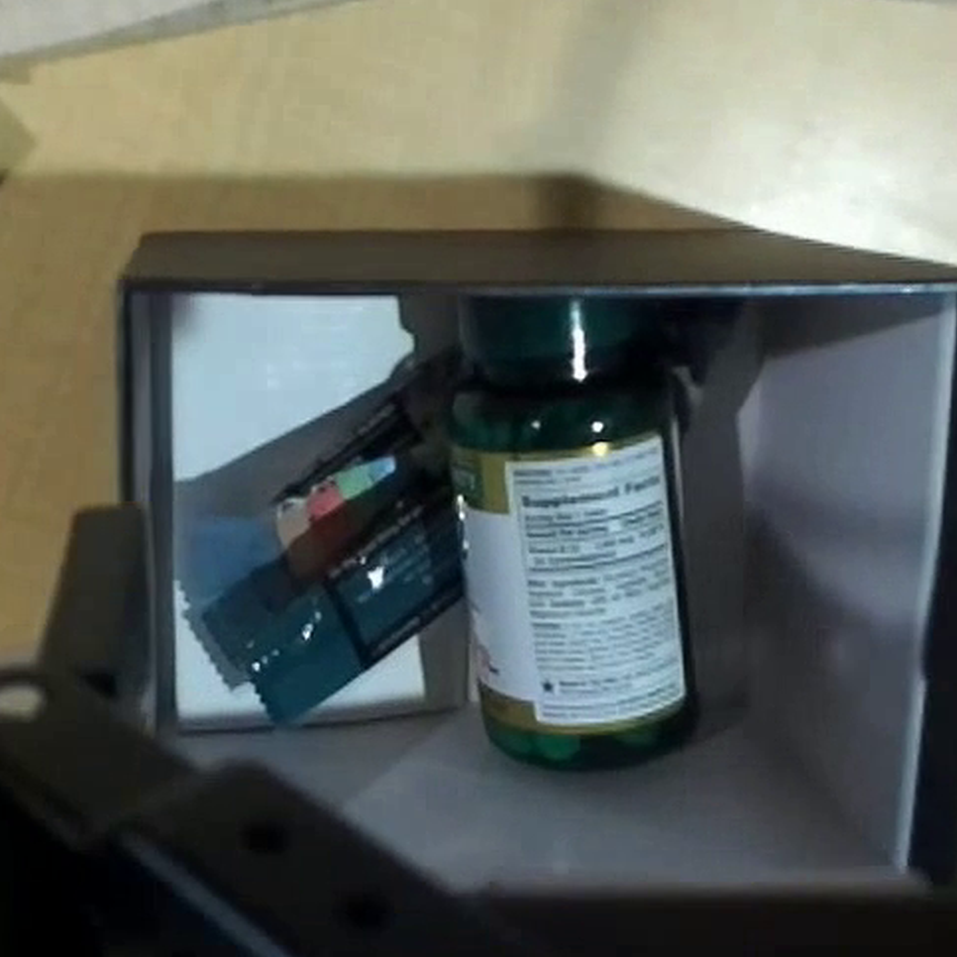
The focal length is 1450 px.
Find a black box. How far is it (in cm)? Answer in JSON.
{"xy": [896, 405], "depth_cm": 29.4}
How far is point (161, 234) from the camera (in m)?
0.332
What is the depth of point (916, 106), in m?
0.351
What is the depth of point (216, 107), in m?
0.341
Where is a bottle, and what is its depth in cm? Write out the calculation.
Location: (561, 405)
Edges: (465, 538), (674, 521)
Size in pixels = sqrt((674 - 465)^2 + (538 - 521)^2) = 210 px
True size ≈ 4.6 cm
Depth = focal length * true size / size in pixels = 1450 * 4.6 / 210 = 31.8 cm
